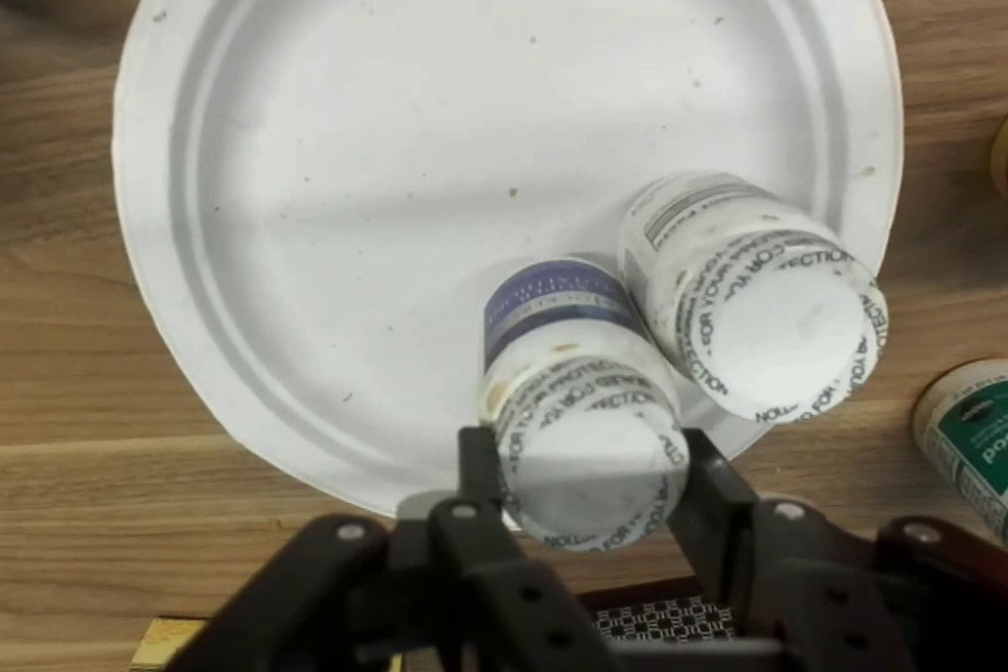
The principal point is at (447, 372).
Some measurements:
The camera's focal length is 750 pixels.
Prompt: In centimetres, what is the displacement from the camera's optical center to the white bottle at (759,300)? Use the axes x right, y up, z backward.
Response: (5.9, 1.4, -14.3)

